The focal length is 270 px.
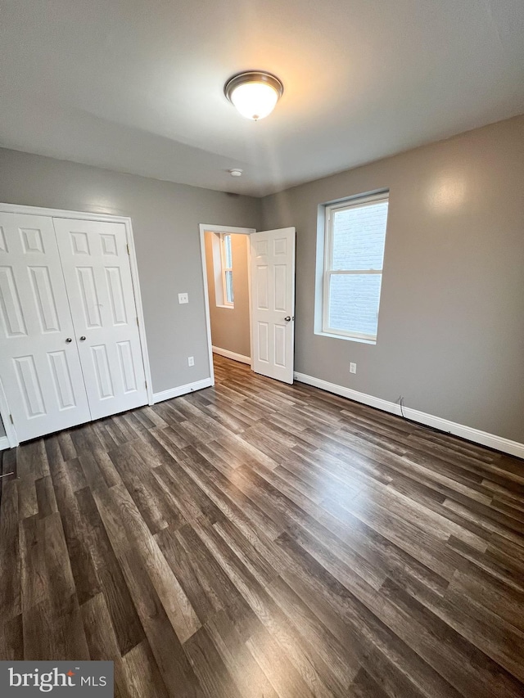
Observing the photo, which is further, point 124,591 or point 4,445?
point 4,445

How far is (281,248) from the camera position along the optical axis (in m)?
3.54

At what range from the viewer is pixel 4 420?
8.05 ft

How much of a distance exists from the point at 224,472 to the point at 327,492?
2.61 feet

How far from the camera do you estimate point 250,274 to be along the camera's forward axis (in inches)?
157

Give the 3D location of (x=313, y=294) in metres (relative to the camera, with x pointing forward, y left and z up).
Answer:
(3.49, -0.66, 0.71)

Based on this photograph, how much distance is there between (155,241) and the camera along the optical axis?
3.04 m

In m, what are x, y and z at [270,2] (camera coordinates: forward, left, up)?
(1.08, -0.03, 1.39)

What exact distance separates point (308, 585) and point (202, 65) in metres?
2.70

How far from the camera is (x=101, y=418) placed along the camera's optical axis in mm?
2984

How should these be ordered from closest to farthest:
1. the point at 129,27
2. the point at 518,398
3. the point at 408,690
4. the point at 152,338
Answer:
the point at 408,690, the point at 129,27, the point at 518,398, the point at 152,338

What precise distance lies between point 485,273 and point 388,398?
1.44 m

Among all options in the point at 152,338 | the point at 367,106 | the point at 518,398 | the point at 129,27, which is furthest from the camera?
the point at 152,338

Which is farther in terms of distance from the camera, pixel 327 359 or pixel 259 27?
pixel 327 359

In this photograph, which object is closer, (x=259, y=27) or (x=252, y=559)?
(x=259, y=27)

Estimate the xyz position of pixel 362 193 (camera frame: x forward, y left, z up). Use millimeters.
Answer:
(2826, -1046, 1622)

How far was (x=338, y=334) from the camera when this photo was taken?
346cm

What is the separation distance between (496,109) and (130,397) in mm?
4003

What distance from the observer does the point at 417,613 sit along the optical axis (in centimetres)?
122

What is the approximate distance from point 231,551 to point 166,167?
323 centimetres

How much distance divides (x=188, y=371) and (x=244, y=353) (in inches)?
55.2

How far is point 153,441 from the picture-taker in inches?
101

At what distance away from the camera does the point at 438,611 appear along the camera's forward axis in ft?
4.03
